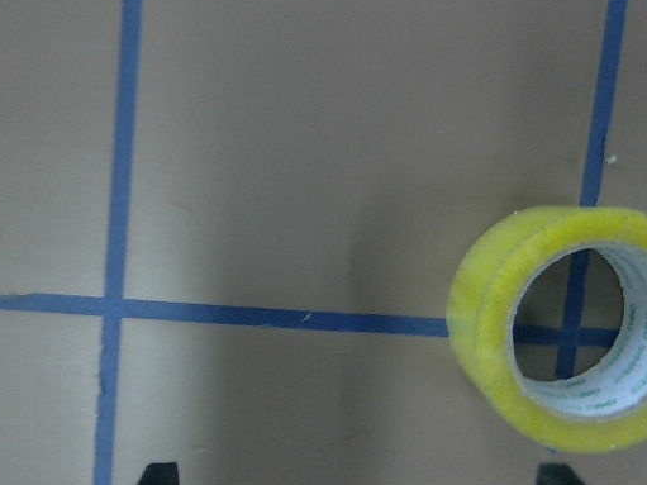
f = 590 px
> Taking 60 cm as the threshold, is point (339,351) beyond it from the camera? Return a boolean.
False
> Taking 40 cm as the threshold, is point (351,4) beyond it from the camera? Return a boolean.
False
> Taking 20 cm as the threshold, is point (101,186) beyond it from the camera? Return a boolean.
True
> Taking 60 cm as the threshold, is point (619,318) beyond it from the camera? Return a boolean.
False
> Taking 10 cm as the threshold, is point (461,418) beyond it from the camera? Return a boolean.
True
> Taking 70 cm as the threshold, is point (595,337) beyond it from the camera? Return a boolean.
False
